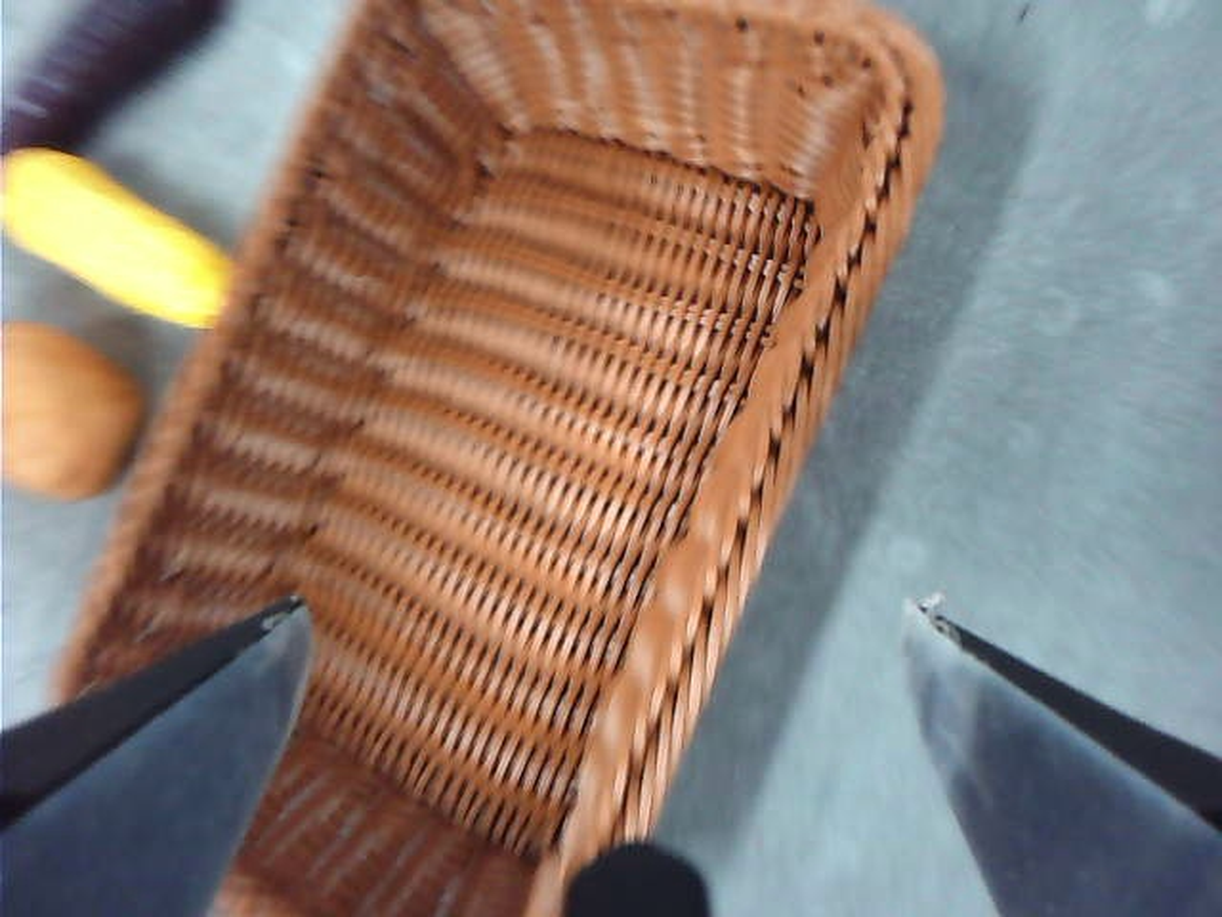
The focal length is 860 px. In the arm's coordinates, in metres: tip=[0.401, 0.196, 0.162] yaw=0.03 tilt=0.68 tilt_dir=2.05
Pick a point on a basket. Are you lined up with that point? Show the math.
Basket: pixel (575, 423)
Spot straight below the gripper: (719, 633)
Offset right in the image ≈ -0.061 m
Offset up in the image ≈ 0.069 m
Image right, in the arm's axes = (cos(yaw), sin(yaw)) = (cos(0.03), sin(0.03)) = (1.000, 0.030)
Image up, in the arm's axes = (-sin(yaw), cos(yaw)) = (-0.030, 1.000)
Move = offset right × image right + offset up × image up = -0.061 × (1.000, 0.030) + 0.069 × (-0.030, 1.000) = (-0.063, 0.067) m
Target = tip + move = (0.401, 0.196) + (-0.063, 0.067) = (0.338, 0.263) m
Length of the move = √((-0.063)² + 0.067²) = 0.092 m
Lined up (within 0.02 m)? 0.092 ≥ 0.02, so no
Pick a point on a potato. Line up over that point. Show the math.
Potato: pixel (58, 405)
Spot straight below the gripper: (719, 633)
Offset right in the image ≈ -0.250 m
Offset up in the image ≈ 0.082 m
Image right, in the arm's axes = (cos(yaw), sin(yaw)) = (cos(0.03), sin(0.03)) = (1.000, 0.030)
Image up, in the arm's axes = (-sin(yaw), cos(yaw)) = (-0.030, 1.000)
Move = offset right × image right + offset up × image up = -0.250 × (1.000, 0.030) + 0.082 × (-0.030, 1.000) = (-0.252, 0.075) m
Target = tip + move = (0.401, 0.196) + (-0.252, 0.075) = (0.149, 0.271) m
Length of the move = √((-0.252)² + 0.075²) = 0.263 m
Lined up before the move (within 0.02 m)? 0.263 ≥ 0.02, so no
